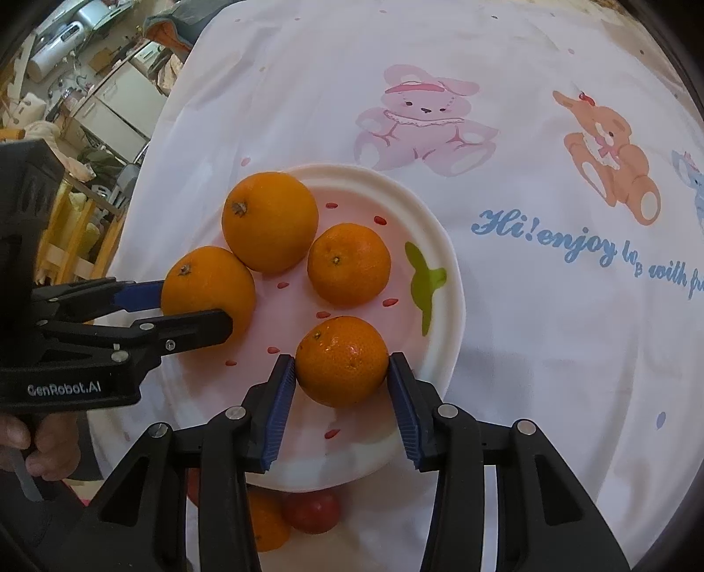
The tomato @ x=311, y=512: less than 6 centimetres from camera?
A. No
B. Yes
A. No
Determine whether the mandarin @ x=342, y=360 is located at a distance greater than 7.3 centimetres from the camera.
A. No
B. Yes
B. Yes
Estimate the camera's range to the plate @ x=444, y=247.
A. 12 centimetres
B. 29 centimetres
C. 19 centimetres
A. 12 centimetres
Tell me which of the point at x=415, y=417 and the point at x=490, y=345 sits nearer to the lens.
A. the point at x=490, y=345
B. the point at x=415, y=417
B. the point at x=415, y=417
